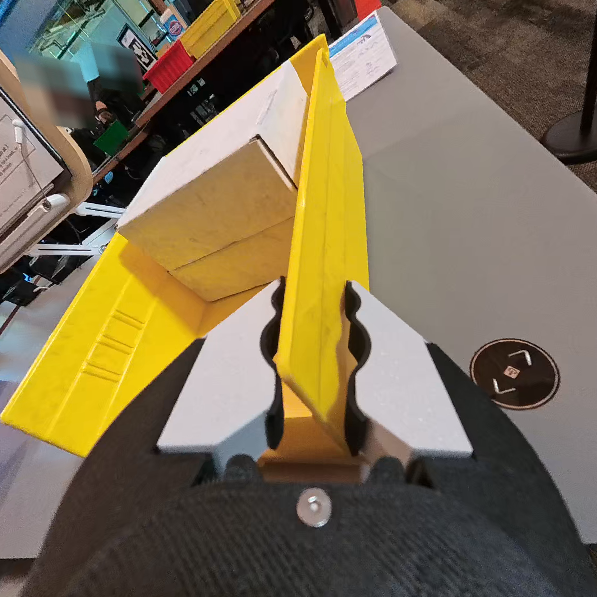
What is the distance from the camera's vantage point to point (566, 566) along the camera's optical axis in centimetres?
4.2

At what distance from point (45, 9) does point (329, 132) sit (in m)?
7.70

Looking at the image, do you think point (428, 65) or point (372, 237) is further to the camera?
point (428, 65)

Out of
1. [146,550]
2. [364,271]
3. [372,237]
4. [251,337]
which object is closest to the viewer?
[146,550]

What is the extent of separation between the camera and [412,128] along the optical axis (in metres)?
0.28

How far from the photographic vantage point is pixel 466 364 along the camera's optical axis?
0.14 metres

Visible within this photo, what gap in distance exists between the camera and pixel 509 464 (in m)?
0.06

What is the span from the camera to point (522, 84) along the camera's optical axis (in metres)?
1.26

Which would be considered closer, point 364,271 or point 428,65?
point 364,271

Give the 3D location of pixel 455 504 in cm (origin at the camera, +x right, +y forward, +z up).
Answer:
(2.8, 4.8, -3.6)

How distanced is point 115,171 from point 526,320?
2401mm

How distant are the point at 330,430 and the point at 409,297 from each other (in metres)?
0.11

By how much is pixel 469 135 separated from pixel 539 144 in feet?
0.19

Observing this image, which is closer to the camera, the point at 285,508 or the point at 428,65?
the point at 285,508

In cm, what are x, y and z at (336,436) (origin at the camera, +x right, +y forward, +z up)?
(1.5, 10.9, -5.3)

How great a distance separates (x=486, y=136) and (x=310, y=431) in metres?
0.25

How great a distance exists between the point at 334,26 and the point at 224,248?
200.6 centimetres

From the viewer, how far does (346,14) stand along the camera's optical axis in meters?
2.91

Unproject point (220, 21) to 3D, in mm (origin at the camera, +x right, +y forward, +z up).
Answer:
(-360, 1460, 1318)

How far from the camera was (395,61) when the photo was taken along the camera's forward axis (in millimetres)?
370

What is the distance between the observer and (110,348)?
23.3 cm

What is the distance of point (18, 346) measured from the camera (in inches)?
27.73

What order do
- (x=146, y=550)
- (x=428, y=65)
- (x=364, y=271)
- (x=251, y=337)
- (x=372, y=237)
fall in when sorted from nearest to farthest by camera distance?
1. (x=146, y=550)
2. (x=251, y=337)
3. (x=364, y=271)
4. (x=372, y=237)
5. (x=428, y=65)
